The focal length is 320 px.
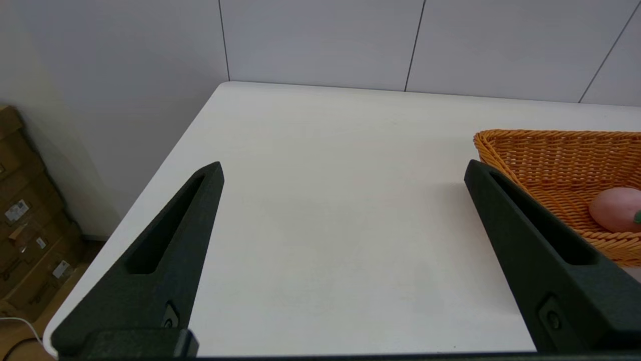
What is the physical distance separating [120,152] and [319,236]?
0.756 meters

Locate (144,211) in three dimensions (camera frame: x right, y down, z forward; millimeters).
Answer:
(-222, 32, 395)

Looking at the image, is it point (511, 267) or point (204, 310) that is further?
point (204, 310)

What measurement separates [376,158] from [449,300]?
0.253 metres

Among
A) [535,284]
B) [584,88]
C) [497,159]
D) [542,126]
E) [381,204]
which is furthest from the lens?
[584,88]

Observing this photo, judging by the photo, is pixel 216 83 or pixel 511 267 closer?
pixel 511 267

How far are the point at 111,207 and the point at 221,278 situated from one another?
0.907 metres

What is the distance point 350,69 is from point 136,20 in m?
0.456

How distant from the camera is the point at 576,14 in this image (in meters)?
0.642

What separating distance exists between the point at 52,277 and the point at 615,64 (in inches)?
64.92

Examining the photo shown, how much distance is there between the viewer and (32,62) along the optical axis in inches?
29.03

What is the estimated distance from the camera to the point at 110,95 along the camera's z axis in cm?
76.8

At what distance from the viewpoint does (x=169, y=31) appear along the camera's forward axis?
67.3cm

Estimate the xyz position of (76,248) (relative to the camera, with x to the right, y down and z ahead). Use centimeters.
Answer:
(-87.5, 22.5, 112.5)

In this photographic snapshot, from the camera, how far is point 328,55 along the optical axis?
0.697m

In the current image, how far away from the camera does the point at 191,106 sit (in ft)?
2.554

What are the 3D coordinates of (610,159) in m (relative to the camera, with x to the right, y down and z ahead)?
(0.409, -0.036, 0.459)

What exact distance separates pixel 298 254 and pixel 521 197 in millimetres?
288

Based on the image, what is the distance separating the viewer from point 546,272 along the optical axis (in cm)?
8.1

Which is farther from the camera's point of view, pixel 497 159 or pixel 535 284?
pixel 497 159

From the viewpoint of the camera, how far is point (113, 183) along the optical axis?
0.954m

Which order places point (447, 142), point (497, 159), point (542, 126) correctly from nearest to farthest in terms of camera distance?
point (497, 159)
point (447, 142)
point (542, 126)

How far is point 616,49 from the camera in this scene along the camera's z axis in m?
0.683
